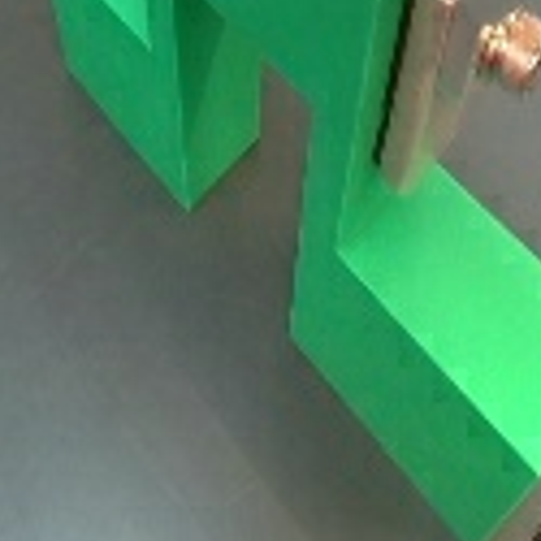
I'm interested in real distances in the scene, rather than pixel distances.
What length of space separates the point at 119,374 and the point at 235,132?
0.062m

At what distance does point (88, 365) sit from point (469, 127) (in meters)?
0.129

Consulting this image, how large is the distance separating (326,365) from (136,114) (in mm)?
77

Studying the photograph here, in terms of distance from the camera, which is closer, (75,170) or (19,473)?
(19,473)

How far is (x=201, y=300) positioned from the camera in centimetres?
18.9

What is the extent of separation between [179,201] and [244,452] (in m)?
0.059

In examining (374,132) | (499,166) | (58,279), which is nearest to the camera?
(374,132)

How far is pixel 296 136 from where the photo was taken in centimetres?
21.2

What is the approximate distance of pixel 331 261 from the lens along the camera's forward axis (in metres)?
0.155

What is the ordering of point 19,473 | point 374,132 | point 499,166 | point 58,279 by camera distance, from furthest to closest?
point 499,166 → point 58,279 → point 19,473 → point 374,132

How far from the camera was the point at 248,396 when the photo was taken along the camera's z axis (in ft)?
0.589

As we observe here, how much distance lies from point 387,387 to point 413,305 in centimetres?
2.2

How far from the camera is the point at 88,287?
0.619 ft

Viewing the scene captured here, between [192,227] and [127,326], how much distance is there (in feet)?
0.096

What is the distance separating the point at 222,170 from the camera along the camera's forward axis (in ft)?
0.667

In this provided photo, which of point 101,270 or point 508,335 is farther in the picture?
point 101,270

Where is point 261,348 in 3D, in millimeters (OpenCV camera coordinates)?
(-2, 15, 185)

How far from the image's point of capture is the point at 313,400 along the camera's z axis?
180 millimetres

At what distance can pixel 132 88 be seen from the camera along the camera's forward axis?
19.2 centimetres

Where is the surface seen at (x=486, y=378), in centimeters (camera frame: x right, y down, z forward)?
(4.4, 1.6, 14.2)

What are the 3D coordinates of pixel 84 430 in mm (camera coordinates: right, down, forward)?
(-47, 30, 174)

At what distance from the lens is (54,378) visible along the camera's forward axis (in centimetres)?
17.9
